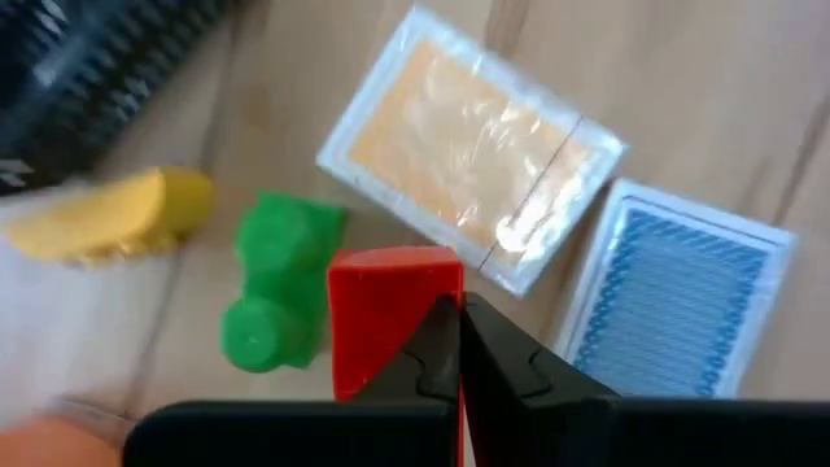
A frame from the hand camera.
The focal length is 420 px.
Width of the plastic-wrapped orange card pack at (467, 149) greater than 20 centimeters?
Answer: no
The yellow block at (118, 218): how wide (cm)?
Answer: Just about 2.8 centimeters.
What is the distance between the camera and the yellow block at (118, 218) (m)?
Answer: The yellow block at (118, 218) sits about 0.146 meters away.
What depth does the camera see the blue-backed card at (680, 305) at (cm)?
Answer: It's roughly 14.9 centimeters from the lens.
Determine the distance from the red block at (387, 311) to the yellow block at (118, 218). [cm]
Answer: Approximately 11.0 centimeters.
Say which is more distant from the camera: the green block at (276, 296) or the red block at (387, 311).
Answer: The green block is the farther one.
